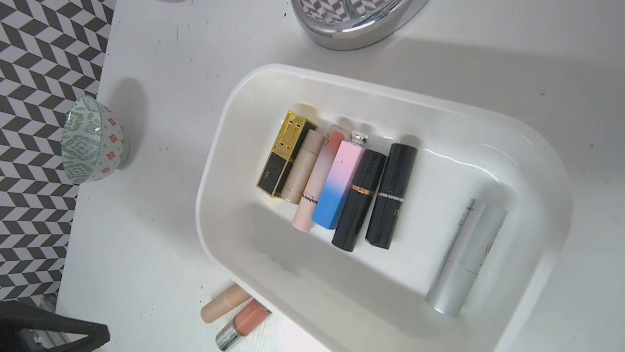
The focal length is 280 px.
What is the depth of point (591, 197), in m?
0.179
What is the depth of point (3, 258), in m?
0.512
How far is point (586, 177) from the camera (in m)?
0.181
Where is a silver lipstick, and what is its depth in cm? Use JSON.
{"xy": [466, 255], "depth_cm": 19.3}
